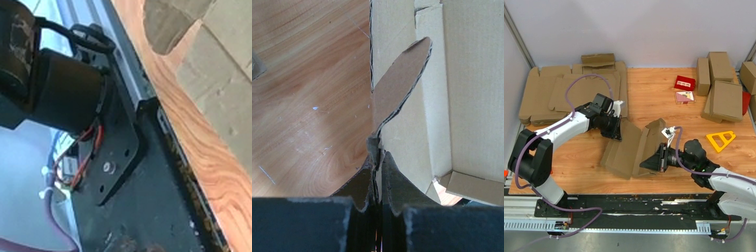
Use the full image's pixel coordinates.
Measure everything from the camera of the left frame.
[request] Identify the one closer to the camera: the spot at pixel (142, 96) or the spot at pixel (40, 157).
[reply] The spot at pixel (142, 96).
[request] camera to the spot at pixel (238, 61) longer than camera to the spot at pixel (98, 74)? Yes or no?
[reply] No.
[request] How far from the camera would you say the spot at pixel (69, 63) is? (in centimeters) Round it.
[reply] Approximately 47cm.
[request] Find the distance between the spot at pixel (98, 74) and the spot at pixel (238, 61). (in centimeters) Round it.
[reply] Approximately 23cm.
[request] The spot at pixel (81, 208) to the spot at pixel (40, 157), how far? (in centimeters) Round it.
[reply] Approximately 14cm.
